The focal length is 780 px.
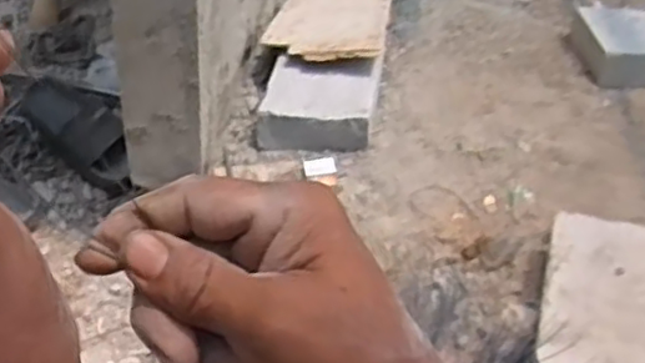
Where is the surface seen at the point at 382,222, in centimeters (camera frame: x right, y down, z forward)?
(9.3, 6.4, 123.6)

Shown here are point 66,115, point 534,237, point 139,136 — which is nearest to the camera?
point 139,136

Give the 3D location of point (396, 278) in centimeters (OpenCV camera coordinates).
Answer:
(10.4, 13.9, 112.9)

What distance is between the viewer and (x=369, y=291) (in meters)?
0.255

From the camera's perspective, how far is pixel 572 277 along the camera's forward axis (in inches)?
40.03

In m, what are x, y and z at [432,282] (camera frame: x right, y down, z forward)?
(0.154, 0.143, 1.125)

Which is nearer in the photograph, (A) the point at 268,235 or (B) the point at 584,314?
(A) the point at 268,235

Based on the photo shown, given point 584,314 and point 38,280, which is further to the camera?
point 584,314

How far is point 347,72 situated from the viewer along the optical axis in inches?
56.44

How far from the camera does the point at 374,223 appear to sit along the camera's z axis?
1236 mm

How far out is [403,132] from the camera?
142.1 centimetres

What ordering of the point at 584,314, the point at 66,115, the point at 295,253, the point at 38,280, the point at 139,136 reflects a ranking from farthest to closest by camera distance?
1. the point at 66,115
2. the point at 139,136
3. the point at 584,314
4. the point at 295,253
5. the point at 38,280

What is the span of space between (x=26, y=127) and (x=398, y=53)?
2.482 feet

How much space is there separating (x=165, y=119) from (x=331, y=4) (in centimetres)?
71.5

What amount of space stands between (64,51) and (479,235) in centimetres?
95.6

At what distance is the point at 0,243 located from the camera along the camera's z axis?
8.32 inches

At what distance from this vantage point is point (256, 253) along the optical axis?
10.55 inches

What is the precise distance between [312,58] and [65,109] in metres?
0.454

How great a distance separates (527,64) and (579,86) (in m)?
0.148

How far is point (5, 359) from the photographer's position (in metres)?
0.210

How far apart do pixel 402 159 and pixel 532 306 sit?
38.0 cm

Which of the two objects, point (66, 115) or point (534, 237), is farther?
point (66, 115)

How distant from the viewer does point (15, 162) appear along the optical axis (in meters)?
1.303
